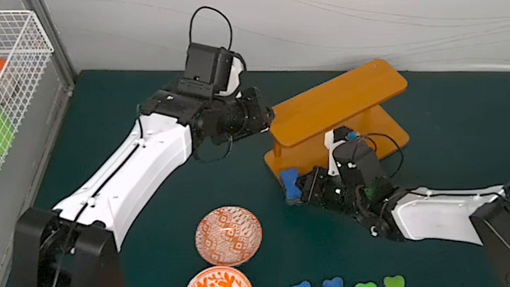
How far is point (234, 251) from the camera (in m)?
0.944
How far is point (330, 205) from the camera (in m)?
0.878
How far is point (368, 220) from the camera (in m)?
0.762
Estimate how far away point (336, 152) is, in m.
0.819
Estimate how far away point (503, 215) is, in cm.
55.5
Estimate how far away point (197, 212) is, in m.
0.942
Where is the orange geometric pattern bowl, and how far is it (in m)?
(227, 235), 0.959 m
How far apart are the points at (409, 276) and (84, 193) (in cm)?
59.4
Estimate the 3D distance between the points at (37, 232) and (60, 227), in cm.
2.9
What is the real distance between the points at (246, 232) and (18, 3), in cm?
66.1
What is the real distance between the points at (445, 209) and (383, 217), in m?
0.129
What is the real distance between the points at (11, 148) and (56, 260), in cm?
24.8
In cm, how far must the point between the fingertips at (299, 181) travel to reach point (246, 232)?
13.5
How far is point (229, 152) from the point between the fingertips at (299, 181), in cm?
24.3
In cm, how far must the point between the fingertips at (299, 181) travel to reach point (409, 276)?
25.9
